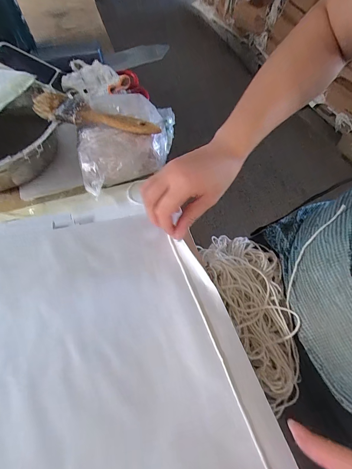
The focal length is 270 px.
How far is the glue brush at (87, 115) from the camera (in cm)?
39.4
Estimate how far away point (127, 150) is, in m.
0.39
